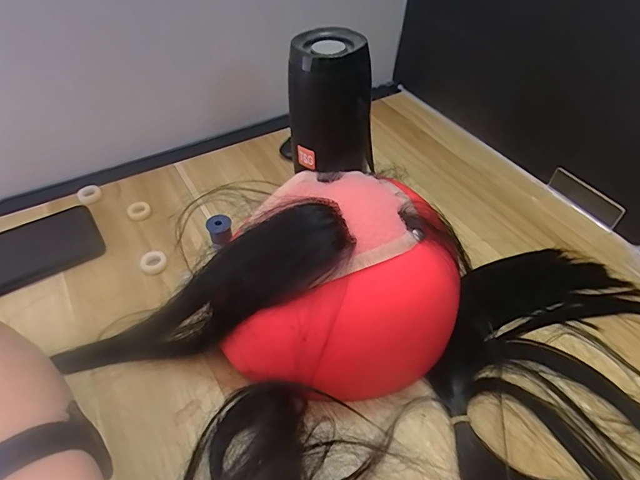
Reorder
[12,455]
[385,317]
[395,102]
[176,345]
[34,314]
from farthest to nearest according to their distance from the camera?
1. [395,102]
2. [34,314]
3. [176,345]
4. [385,317]
5. [12,455]

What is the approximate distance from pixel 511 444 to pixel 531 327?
4.30 inches

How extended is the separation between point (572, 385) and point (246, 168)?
1.282 ft

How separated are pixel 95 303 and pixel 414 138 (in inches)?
16.57

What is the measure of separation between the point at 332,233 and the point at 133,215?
27.7 centimetres

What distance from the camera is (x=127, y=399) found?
32.0 cm

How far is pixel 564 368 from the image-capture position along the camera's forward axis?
341mm

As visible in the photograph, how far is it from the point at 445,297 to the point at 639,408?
0.569ft

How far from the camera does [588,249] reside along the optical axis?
0.426 meters

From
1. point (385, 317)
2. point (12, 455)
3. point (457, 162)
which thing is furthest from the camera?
point (457, 162)

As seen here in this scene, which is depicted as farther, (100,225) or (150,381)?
(100,225)

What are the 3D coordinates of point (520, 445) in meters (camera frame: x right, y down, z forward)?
(0.140, 0.143, 0.295)

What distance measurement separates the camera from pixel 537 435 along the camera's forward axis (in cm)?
30.2

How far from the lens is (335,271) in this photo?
0.261 m

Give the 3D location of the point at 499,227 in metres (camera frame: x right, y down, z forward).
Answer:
(0.190, -0.013, 0.450)

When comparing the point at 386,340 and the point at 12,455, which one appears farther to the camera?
the point at 386,340

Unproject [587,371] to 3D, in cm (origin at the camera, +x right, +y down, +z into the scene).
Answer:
(21.5, 10.6, 34.0)

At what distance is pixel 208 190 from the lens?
1.581 feet

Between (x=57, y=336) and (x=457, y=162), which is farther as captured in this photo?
(x=457, y=162)

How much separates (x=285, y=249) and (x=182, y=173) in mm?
290

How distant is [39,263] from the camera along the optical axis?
16.03 inches

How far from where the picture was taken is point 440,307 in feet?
0.995

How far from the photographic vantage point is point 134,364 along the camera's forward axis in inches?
13.25
